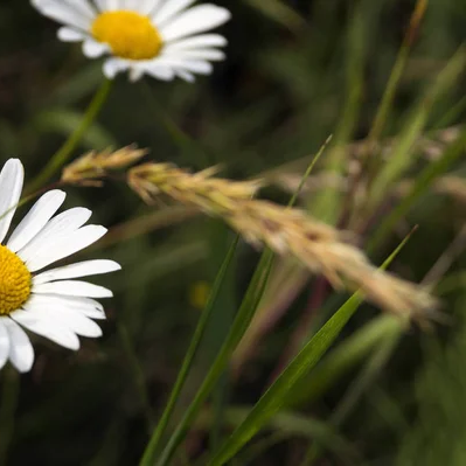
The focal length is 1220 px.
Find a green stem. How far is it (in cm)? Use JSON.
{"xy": [74, 137], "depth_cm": 26.9}
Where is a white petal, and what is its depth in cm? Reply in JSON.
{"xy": [77, 270], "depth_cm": 20.9}
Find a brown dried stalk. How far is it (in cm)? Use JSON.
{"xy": [282, 234], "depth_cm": 18.6}
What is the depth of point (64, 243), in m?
0.212
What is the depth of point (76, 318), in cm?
19.5
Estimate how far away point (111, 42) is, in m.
0.287
